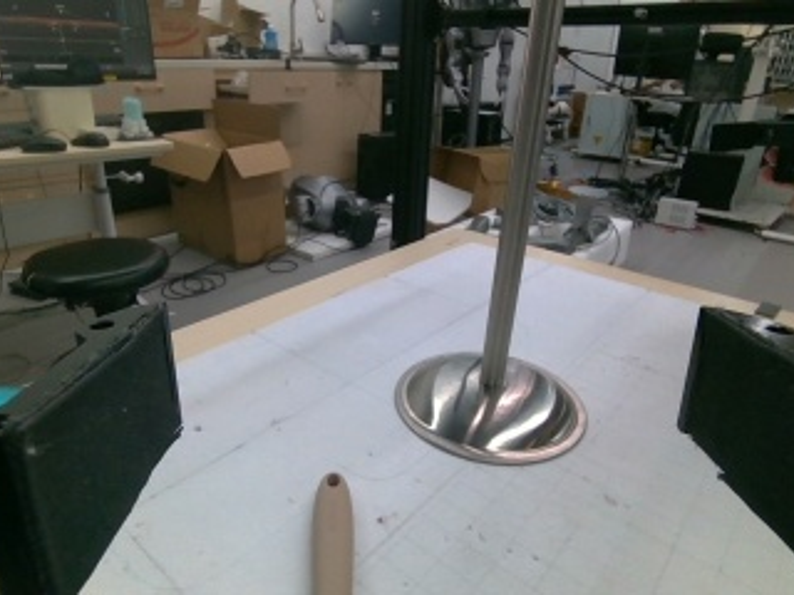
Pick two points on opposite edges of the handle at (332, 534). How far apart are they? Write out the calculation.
Actual size ≈ 2.2 cm
Edges: (313, 534), (353, 534)
Size in the image = 353 − 313 = 40 px
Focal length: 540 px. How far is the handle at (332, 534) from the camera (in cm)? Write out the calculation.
Depth = focal length × actual size / size in the image = 540 × 2.2 / 40 = 29.7 cm
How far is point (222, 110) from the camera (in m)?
2.702
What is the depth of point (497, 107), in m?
4.028
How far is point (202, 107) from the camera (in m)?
2.752
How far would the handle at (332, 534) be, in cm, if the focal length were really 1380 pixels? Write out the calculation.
Depth = focal length × actual size / size in the image = 1380 × 2.2 / 40 = 75.9 cm
